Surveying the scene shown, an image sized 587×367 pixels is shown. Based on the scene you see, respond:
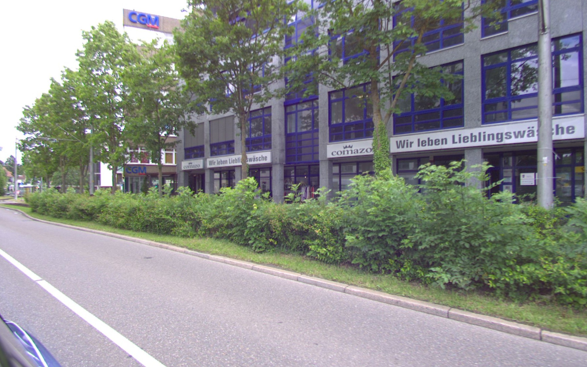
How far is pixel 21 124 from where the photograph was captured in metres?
39.8

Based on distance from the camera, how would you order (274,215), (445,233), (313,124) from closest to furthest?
(445,233)
(274,215)
(313,124)

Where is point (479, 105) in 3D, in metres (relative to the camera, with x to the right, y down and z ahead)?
(7.52, -3.08, 13.17)

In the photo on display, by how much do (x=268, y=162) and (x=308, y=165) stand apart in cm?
297

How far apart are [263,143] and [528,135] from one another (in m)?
14.3

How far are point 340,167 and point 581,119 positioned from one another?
11.8 m

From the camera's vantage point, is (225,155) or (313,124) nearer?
(313,124)

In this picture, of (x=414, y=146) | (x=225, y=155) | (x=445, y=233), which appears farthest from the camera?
(x=225, y=155)

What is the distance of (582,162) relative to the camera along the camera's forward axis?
42.9ft

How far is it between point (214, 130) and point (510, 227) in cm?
2288

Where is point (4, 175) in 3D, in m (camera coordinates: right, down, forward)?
(-66.87, -1.72, 75.01)

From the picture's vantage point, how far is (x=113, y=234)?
11.2 metres

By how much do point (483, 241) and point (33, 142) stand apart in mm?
50804

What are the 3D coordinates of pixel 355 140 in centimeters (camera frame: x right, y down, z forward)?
(325, -218, 1701)

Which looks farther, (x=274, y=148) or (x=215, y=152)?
(x=215, y=152)

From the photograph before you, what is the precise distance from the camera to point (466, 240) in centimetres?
450

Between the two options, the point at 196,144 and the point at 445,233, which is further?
the point at 196,144

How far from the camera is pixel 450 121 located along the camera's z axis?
1402cm

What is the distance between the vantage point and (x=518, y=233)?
4.16 meters

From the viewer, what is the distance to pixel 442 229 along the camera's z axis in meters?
4.88

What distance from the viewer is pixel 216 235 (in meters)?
8.65

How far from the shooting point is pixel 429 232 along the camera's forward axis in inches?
195

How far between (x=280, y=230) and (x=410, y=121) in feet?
35.0
